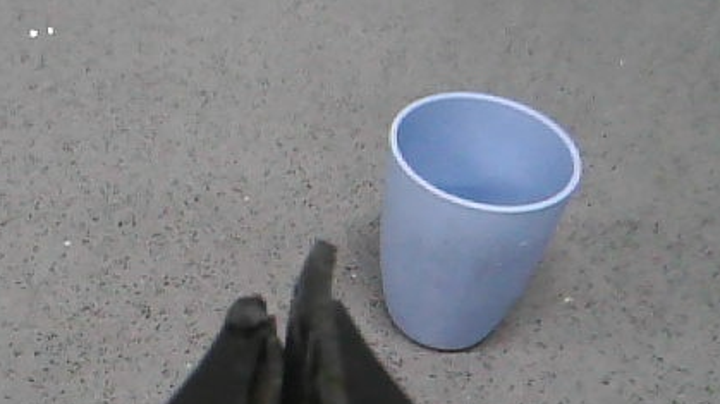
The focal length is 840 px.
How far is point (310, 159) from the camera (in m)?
0.503
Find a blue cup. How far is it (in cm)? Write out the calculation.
Pixel: (485, 172)
Endpoints: (465, 348), (491, 97)
Apparent size = sqrt((491 - 465)^2 + (348 - 97)^2) = 252 px
Real size: about 11.7 cm
Distance from the camera = focal length * real size / apparent size = 840 * 11.7 / 252 = 39.0 cm
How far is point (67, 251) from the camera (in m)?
0.434
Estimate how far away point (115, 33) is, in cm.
59.4
